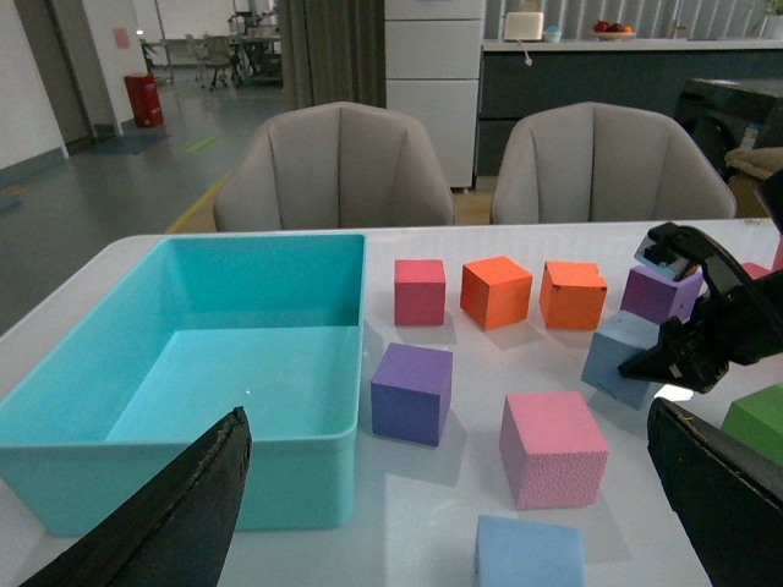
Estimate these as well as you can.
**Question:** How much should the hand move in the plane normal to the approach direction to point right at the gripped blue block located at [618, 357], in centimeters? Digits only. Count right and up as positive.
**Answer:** 19, -19

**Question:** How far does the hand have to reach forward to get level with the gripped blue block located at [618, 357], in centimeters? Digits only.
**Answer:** 27

